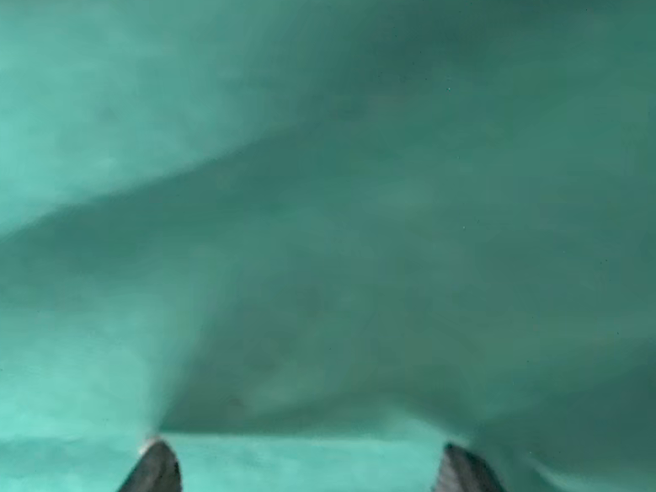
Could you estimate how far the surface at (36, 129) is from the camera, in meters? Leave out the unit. 0.090
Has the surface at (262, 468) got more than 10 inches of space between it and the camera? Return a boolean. False
